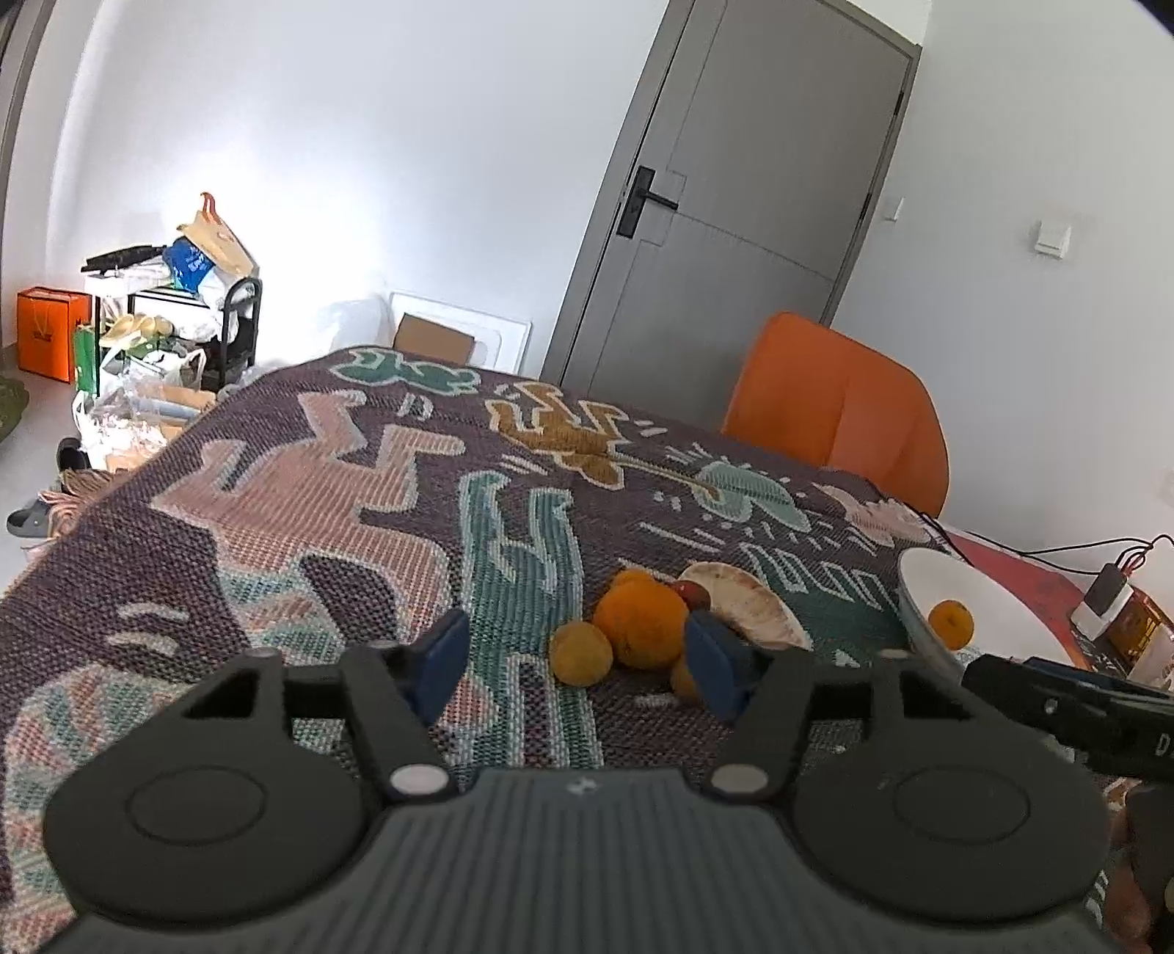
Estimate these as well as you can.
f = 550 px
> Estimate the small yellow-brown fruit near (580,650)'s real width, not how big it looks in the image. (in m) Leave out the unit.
0.026
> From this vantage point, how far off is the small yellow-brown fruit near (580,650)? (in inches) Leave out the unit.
8.4
